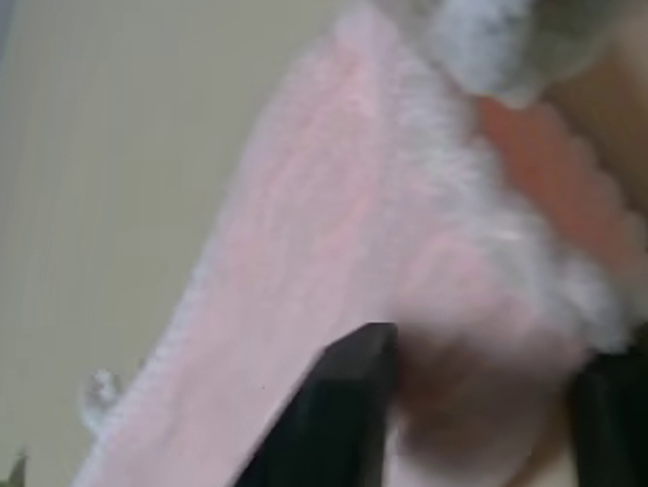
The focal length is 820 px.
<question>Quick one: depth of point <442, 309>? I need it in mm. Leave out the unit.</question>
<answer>123</answer>
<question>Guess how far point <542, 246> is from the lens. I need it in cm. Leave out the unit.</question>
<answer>10.3</answer>
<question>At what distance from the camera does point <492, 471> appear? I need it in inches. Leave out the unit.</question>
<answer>4.9</answer>
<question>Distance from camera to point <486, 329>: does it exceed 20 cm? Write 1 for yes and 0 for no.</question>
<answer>0</answer>
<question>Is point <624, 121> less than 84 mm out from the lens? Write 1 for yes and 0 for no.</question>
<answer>0</answer>
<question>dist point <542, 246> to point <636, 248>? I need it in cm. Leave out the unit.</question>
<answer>1.4</answer>
